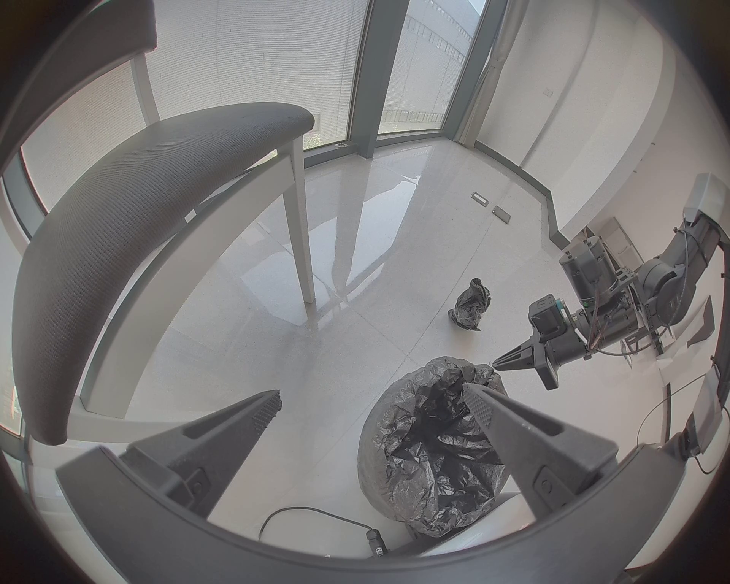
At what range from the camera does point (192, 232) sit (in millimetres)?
115

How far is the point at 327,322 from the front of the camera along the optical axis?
1.682 feet

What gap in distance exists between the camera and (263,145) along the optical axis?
0.411 feet

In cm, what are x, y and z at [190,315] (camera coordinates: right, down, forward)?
(-49.4, 6.3, 43.8)

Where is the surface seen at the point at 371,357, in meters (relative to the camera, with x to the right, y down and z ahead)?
(0.014, 0.164, 0.486)

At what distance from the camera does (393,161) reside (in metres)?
1.087

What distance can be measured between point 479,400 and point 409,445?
237 millimetres

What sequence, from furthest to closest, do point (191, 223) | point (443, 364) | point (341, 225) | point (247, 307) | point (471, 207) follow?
1. point (471, 207)
2. point (341, 225)
3. point (247, 307)
4. point (443, 364)
5. point (191, 223)

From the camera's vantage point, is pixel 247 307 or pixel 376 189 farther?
pixel 376 189

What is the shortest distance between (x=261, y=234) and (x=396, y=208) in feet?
1.844

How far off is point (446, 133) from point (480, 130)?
45.5 centimetres

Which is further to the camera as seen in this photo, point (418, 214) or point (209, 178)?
point (418, 214)

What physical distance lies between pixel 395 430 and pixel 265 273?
0.531 meters

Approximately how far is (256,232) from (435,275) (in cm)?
64.6

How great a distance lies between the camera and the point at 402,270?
2.119ft

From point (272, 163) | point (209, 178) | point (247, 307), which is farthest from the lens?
point (247, 307)

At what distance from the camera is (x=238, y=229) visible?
0.167 metres

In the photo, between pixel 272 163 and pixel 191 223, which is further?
pixel 272 163

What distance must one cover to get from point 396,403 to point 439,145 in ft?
6.959

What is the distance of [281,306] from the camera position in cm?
50.9

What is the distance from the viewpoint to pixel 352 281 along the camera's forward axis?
1.937 feet

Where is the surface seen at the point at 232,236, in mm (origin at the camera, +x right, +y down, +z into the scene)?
(-127, -54, 162)

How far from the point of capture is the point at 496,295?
0.669 metres
